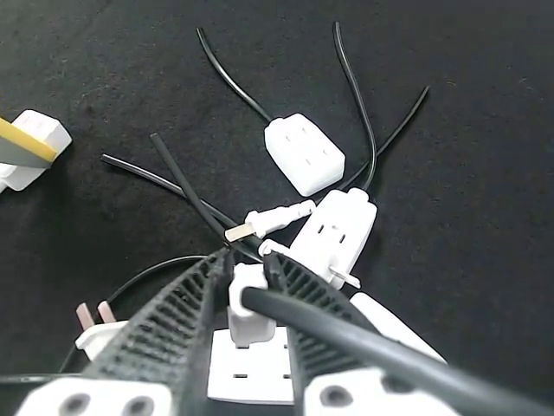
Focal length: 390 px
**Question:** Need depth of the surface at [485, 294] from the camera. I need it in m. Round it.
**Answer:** 0.20 meters

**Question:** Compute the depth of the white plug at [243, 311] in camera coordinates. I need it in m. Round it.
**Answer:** 0.12 meters

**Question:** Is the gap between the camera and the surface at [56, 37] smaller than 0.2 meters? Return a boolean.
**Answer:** False

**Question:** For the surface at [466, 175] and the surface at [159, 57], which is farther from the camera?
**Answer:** The surface at [159, 57]

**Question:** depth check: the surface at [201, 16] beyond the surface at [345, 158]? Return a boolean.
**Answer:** True

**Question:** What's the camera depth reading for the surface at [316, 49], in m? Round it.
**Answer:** 0.30 meters

